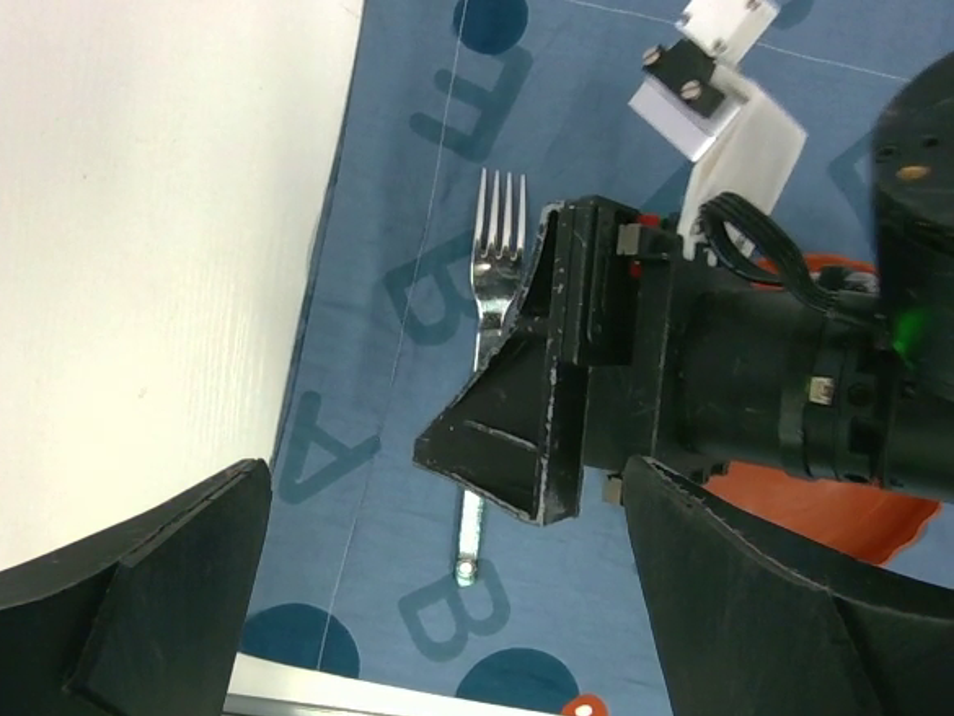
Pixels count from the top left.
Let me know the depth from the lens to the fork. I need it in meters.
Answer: 0.311
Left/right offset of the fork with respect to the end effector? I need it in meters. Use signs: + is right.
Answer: 0.026
